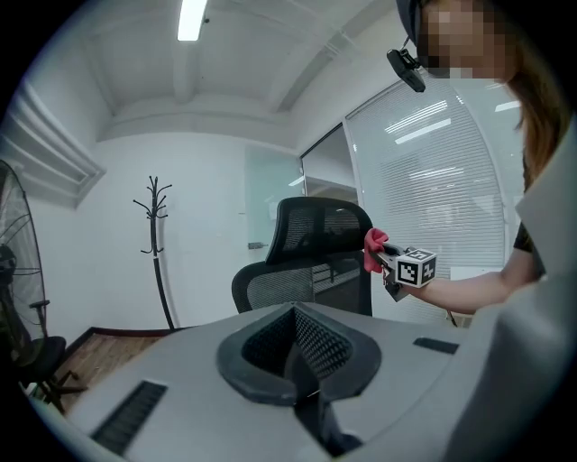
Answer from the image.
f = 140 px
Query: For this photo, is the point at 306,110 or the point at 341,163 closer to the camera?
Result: The point at 341,163
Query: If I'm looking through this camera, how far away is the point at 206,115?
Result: 140 cm
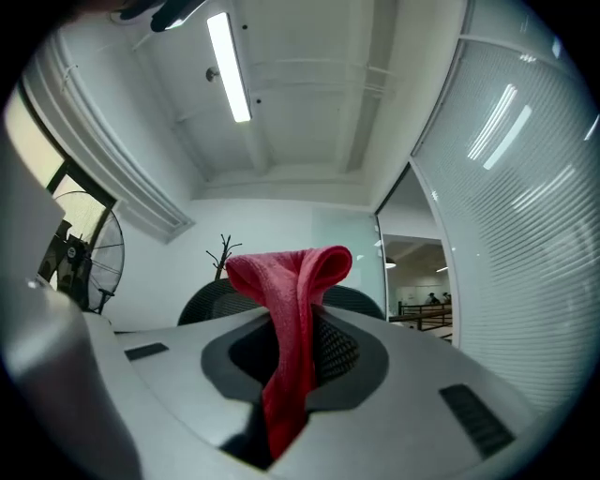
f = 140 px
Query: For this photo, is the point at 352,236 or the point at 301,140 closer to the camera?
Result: The point at 352,236
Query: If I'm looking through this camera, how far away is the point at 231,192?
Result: 226 cm
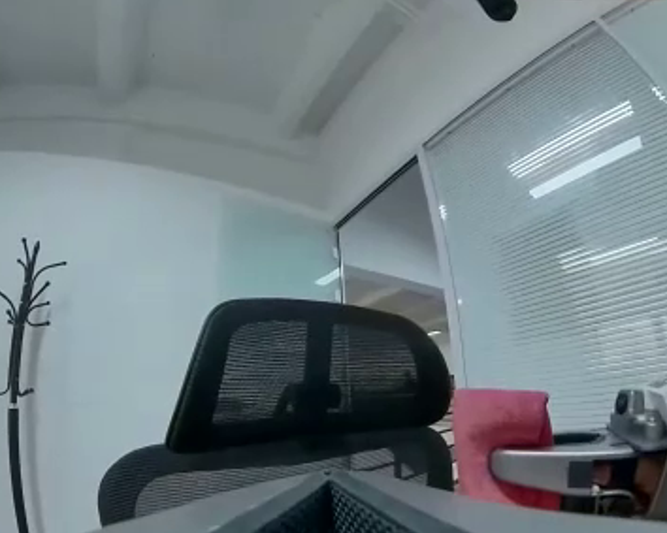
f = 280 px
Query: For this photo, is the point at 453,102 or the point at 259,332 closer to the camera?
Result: The point at 259,332
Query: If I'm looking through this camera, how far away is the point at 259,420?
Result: 27 cm
